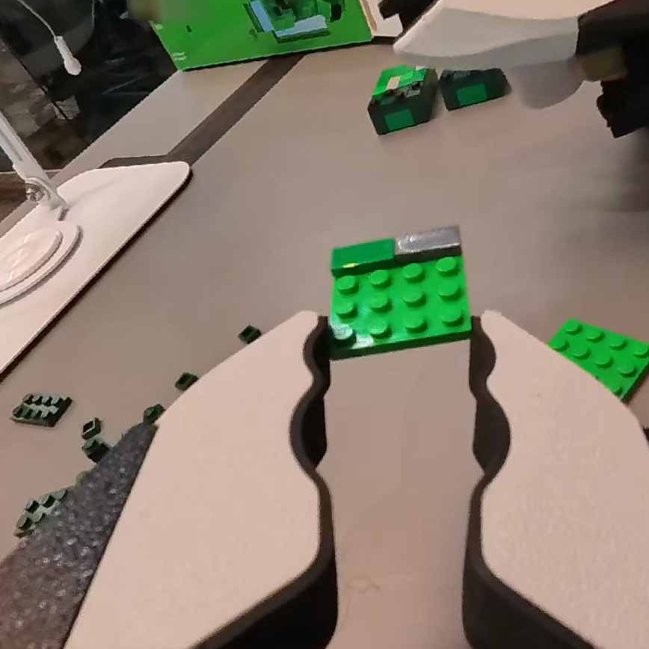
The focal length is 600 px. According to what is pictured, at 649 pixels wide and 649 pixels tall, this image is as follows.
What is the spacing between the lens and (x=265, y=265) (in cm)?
31.6

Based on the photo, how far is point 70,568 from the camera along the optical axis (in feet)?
0.24

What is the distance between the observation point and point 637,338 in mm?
183

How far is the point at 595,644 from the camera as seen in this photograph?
5.8 cm

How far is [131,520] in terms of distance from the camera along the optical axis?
0.260 ft

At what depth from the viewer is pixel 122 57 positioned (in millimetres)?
3127

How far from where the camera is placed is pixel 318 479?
84 mm

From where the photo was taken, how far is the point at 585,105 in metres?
0.29
